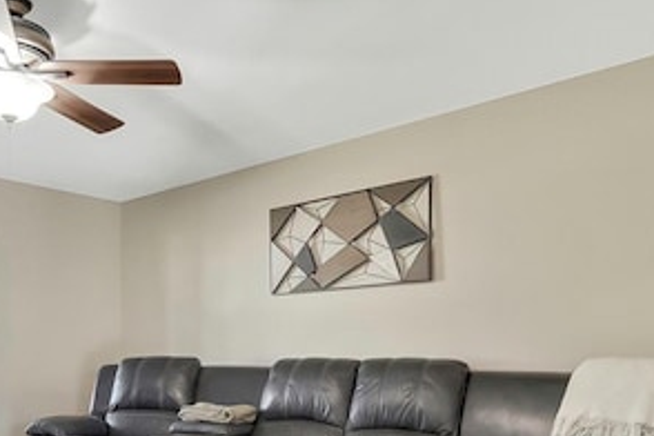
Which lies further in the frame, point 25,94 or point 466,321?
point 466,321

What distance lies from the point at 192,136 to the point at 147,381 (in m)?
1.67

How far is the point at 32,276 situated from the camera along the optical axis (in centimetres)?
505

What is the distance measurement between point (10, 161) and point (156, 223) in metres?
1.31

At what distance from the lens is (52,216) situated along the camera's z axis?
17.3ft

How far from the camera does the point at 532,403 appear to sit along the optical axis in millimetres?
3076

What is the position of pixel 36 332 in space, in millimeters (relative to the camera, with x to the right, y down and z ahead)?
(-2315, 905, 5003)

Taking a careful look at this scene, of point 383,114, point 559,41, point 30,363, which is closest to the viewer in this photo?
point 559,41

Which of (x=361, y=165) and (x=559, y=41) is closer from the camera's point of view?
(x=559, y=41)

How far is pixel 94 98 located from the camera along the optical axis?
370cm

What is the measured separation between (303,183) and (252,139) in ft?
1.54

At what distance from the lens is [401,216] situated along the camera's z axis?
4100mm

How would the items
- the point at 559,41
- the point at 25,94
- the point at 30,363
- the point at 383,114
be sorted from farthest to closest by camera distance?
1. the point at 30,363
2. the point at 383,114
3. the point at 559,41
4. the point at 25,94

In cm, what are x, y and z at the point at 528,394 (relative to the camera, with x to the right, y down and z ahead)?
(90, 82, 311)

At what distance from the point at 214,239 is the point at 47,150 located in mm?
1369

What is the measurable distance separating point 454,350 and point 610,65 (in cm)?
159

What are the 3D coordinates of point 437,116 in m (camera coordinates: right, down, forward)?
(0.60, -0.55, 4.06)

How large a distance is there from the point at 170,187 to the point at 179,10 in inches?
108

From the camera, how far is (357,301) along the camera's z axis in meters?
4.24

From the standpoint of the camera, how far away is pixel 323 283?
172 inches

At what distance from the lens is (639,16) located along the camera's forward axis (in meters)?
3.08

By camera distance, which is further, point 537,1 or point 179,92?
point 179,92

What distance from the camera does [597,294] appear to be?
3.37 meters
